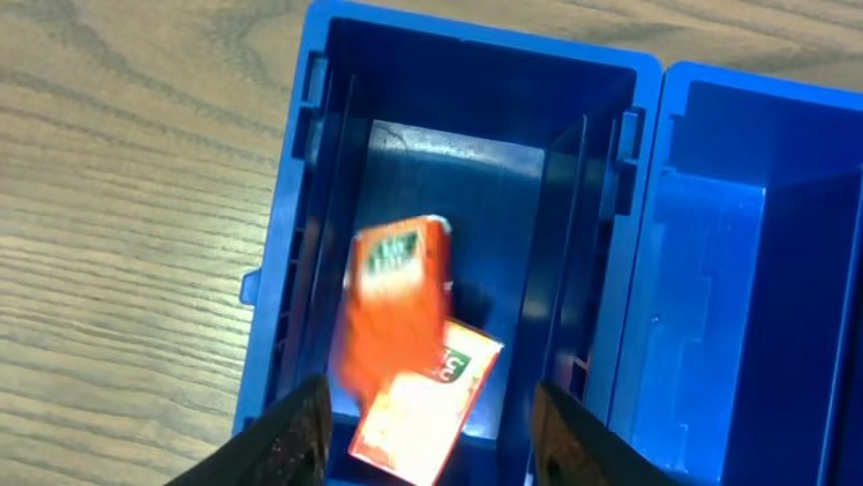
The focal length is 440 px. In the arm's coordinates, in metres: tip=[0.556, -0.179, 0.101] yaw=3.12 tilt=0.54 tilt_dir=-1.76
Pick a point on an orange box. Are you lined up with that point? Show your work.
Orange box: pixel (411, 423)
Where the gripper would land: (417, 353)
Error right in the image ~ 0.000 m
Error up in the image ~ -0.027 m
Image right, in the arm's axes = (cos(yaw), sin(yaw)) = (cos(3.12), sin(3.12)) = (-1.000, 0.022)
Image up, in the arm's axes = (-sin(yaw), cos(yaw)) = (-0.022, -1.000)
Move = error right * image right + error up * image up = 0.000 * (-1.000, 0.022) + (-0.027) * (-0.022, -1.000) = (0.001, 0.027) m
Target = tip + move = (0.556, -0.179) + (0.001, 0.027) = (0.557, -0.152) m
Length of the move = sqrt(0.001**2 + 0.027**2) = 0.027 m
Lined up (within 0.02 m)? 0.027 >= 0.02, so no
